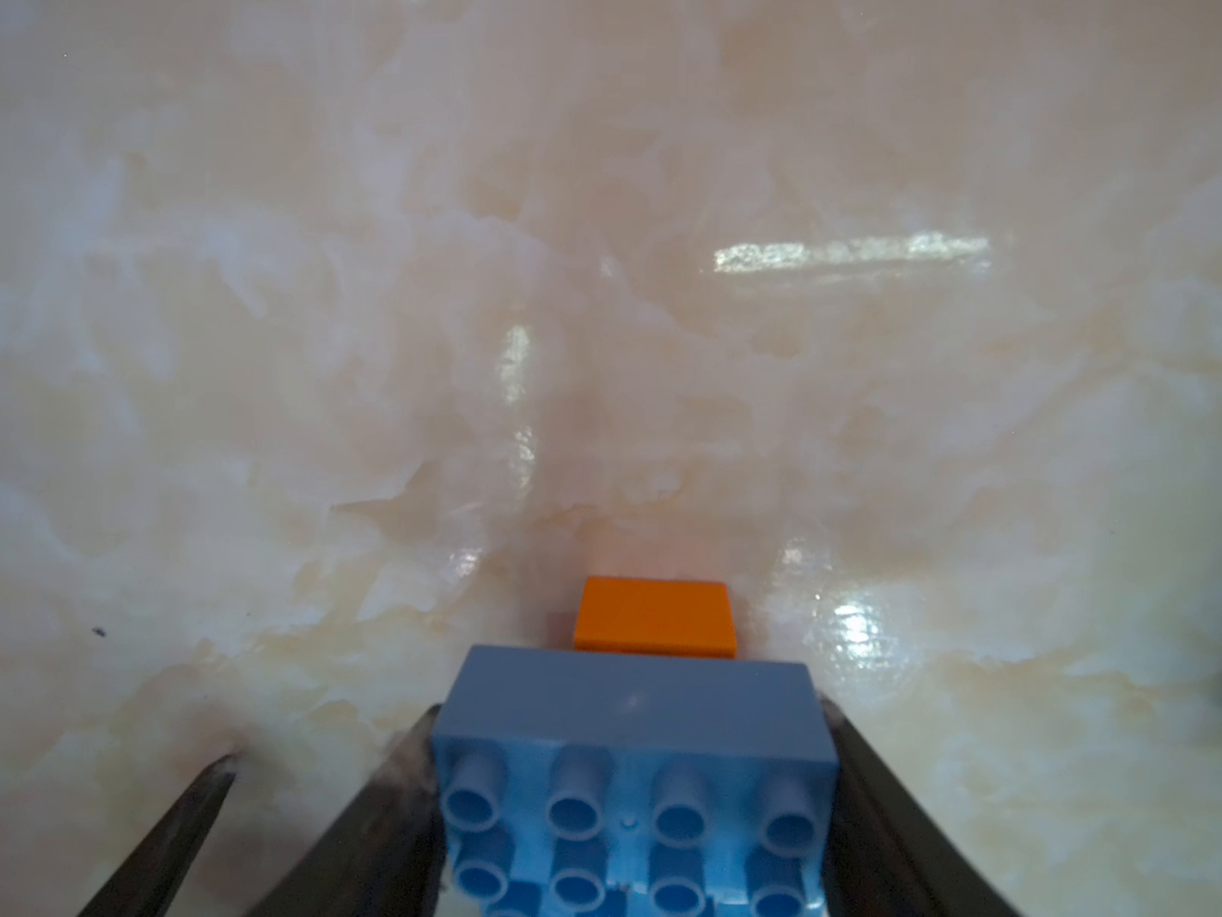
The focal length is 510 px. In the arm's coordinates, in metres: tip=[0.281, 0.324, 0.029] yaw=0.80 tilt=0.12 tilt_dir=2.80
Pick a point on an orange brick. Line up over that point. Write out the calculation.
Orange brick: at (638, 616)
Spot straight below the gripper: (620, 745)
Gap right in the picture ≈ 0.003 m
Gap up in the picture ≈ 0.017 m
Picture right, in the arm's axes = (cos(yaw), sin(yaw)) = (cos(0.80), sin(0.80)) = (0.697, 0.717)
Picture up, in the arm's axes = (-sin(yaw), cos(yaw)) = (-0.717, 0.697)
Move = gap right × picture right + gap up × picture up = 0.003 × (0.697, 0.717) + 0.017 × (-0.717, 0.697) = (-0.010, 0.014) m
New position = tip + move = (0.281, 0.324) + (-0.010, 0.014) = (0.271, 0.338) m
Distance to move = √((-0.010)² + 0.014²) = 0.017 m
Lined up before the move (within 0.02 m)? 0.017 < 0.02, so yes
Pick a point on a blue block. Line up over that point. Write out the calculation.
Blue block: at (638, 778)
Spot straight below the gripper: (620, 745)
Gap right in the picture ≈ 0.003 m
Gap up in the picture ≈ 0.016 m, ignoring height (the point only appears below the landing spot because of the viewpoint)
Picture right, in the arm's axes = (cos(yaw), sin(yaw)) = (cos(0.80), sin(0.80)) = (0.697, 0.717)
Picture up, in the arm's axes = (-sin(yaw), cos(yaw)) = (-0.717, 0.697)
Move = gap right × picture right + gap up × picture up = 0.003 × (0.697, 0.717) + 0.016 × (-0.717, 0.697) = (-0.009, 0.013) m
New position = tip + move = (0.281, 0.324) + (-0.009, 0.013) = (0.272, 0.337) m
Distance to move = √((-0.009)² + 0.013²) = 0.016 m
Lined up before the move (within 0.02 m)? 0.016 < 0.02, so yes
